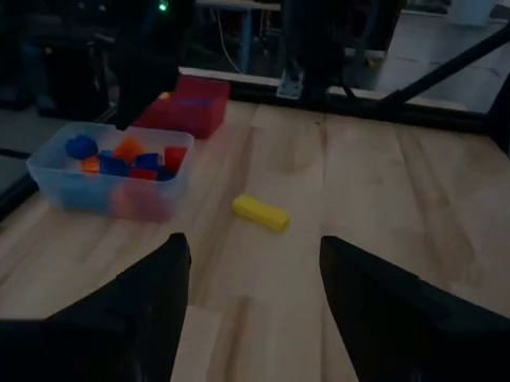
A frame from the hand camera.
jaw tips to the small blue block at 81,146 forward along the gripper's axis (inches) ... 14.8
the small blue block at 81,146 horizontal side vs hand ... left
distance, fingertips to the yellow block at 251,208 (inches) ... 13.1
